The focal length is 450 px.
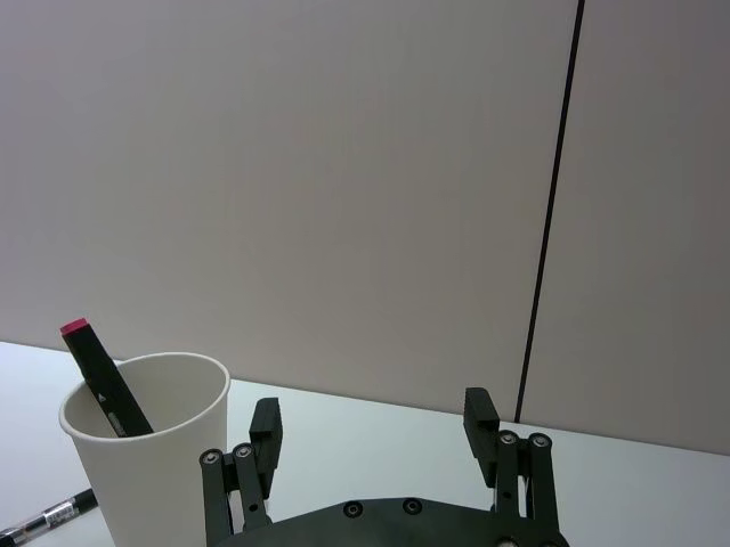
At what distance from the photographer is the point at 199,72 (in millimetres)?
375

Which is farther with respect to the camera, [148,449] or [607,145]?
[607,145]

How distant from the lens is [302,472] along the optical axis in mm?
363

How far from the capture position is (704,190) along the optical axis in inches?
12.10

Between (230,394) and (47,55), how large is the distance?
362 millimetres

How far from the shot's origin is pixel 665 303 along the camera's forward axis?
341 millimetres

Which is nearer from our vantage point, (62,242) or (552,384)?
(552,384)

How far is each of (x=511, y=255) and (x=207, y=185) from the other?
27.6 centimetres

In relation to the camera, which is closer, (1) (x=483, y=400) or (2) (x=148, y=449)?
(1) (x=483, y=400)

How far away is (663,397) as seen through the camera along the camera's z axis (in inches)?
14.51

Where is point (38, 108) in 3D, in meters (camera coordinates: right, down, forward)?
(-0.311, -0.159, 0.428)

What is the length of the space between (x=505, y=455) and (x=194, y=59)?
0.380 m

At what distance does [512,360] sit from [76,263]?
0.461 meters

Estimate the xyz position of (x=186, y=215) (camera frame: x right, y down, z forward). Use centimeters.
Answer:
(-16.8, -5.6, 42.9)

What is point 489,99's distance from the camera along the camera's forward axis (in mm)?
324

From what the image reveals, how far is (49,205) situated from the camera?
467mm

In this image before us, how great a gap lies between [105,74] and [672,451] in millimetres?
591

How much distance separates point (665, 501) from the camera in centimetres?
33.6

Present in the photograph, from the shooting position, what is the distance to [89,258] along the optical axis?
479mm

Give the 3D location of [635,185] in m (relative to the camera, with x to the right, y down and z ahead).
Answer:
(0.196, -0.063, 0.318)

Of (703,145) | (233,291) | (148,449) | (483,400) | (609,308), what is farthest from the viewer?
(233,291)

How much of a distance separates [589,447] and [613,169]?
0.763 feet

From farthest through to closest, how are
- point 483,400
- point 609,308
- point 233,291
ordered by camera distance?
point 233,291 > point 609,308 > point 483,400
